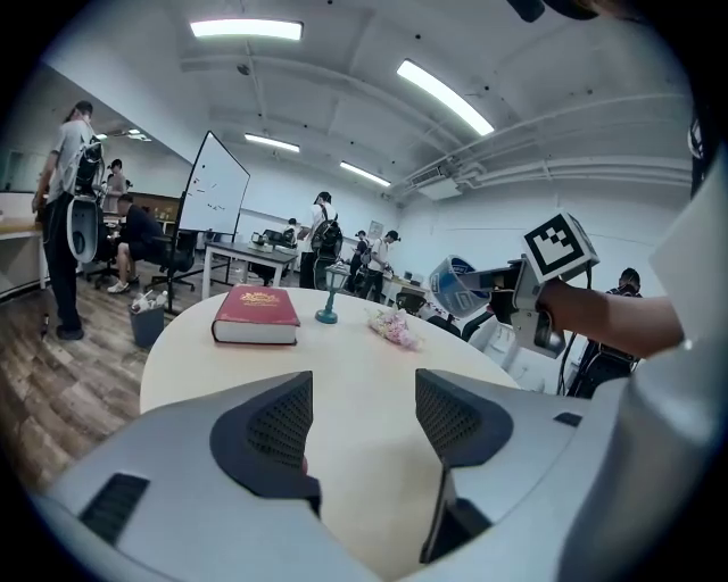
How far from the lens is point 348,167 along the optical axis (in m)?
3.40

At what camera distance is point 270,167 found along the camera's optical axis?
12.249 feet

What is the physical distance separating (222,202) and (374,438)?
2445 mm

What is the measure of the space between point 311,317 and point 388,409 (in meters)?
0.37

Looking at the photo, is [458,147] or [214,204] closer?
[214,204]

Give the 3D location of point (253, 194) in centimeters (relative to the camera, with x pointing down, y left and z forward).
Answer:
(-255.2, 292.7, 376.7)

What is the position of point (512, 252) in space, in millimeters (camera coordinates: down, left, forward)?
(-586, -2291, 2139)

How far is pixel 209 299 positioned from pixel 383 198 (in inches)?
224.52

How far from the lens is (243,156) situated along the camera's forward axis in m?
3.35

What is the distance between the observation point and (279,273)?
1520mm

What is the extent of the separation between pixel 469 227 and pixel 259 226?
500.2 cm

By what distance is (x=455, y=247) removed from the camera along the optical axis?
3240mm

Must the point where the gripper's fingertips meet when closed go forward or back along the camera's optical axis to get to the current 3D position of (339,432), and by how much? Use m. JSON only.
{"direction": "forward", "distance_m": 0.079}

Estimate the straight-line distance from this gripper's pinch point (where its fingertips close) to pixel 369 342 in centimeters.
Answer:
38.3

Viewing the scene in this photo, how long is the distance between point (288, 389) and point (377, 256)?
3.25 m

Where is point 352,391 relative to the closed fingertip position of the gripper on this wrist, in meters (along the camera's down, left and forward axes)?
(0.122, 0.028, 0.164)

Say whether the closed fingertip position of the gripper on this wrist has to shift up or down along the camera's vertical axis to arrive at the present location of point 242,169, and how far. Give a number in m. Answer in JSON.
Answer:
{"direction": "up", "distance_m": 1.613}

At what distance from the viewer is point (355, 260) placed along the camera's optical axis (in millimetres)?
4412

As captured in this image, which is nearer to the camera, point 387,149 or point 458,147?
point 458,147

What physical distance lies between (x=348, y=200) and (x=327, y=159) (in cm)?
132.1

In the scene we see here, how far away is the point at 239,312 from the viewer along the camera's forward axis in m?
0.32

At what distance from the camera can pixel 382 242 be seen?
3.20 m

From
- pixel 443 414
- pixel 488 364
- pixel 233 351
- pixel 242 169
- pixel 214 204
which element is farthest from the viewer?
pixel 242 169

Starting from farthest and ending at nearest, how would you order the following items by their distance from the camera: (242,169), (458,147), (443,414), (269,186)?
(269,186) > (458,147) > (242,169) > (443,414)

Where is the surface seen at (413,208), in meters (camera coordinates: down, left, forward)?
(-2.545, -1.538, 4.910)

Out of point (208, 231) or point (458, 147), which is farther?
point (458, 147)

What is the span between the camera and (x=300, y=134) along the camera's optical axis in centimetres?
305.5
